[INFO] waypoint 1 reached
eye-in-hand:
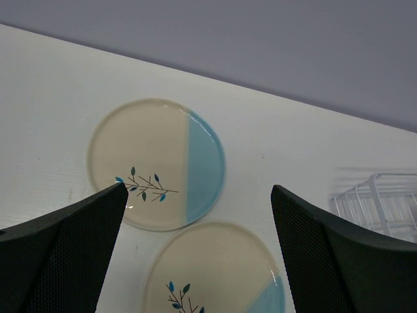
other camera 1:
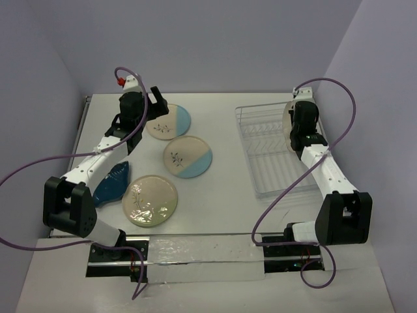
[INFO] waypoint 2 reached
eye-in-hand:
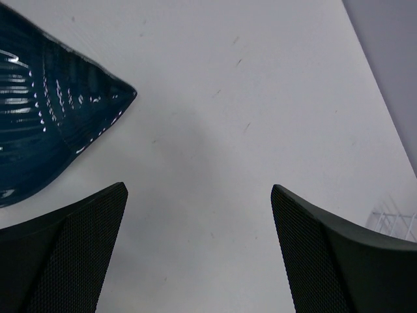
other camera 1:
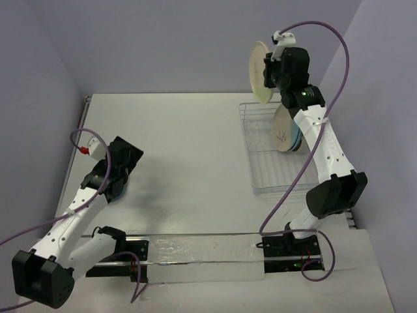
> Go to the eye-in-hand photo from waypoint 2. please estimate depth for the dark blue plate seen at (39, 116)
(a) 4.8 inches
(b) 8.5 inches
b
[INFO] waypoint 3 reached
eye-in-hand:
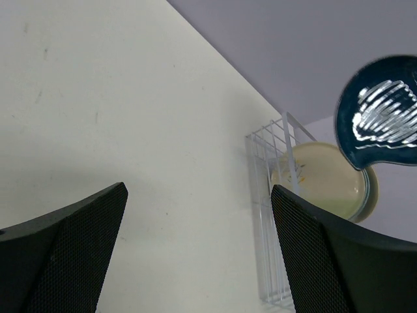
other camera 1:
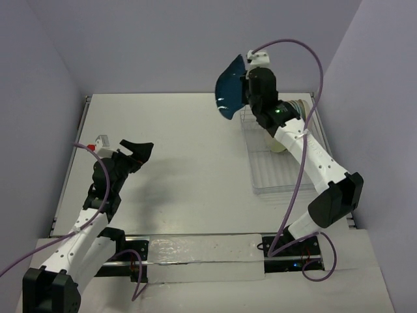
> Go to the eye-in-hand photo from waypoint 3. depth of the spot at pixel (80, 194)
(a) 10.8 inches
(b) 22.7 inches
a
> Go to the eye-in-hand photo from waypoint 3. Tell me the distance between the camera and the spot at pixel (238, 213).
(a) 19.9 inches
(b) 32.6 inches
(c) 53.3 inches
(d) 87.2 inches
a
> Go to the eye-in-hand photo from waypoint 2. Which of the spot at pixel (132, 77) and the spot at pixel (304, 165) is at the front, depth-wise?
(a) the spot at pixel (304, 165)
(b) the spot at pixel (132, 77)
b
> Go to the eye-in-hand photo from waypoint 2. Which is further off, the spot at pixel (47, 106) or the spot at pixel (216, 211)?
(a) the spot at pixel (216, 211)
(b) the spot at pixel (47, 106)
a
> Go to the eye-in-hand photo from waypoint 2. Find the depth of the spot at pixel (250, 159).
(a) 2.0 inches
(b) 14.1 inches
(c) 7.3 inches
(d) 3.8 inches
b
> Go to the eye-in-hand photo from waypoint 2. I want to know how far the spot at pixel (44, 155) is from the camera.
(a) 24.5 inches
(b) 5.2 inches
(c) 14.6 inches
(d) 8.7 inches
d
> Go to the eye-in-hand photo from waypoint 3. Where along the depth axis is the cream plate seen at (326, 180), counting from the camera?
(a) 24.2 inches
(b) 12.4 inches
a
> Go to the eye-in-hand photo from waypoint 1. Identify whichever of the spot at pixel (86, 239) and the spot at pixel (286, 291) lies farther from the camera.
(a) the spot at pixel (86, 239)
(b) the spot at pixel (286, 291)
b
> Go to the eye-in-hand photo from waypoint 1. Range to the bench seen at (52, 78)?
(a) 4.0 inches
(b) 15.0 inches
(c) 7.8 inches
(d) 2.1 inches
b
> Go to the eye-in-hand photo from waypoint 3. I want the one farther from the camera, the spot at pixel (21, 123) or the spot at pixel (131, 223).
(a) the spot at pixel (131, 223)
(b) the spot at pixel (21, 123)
a
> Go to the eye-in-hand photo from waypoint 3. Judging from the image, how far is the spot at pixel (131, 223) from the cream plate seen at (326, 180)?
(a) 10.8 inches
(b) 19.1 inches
b
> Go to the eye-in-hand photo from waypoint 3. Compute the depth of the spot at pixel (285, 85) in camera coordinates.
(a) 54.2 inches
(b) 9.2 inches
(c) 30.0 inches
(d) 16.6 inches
c
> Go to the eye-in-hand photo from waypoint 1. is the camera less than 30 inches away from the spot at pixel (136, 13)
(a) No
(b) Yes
b
